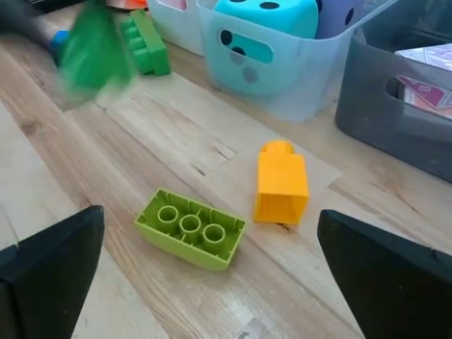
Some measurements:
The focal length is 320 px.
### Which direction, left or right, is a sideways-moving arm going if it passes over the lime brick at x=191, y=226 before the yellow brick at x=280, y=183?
Right

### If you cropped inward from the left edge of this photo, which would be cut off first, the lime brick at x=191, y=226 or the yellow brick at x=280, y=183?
The lime brick

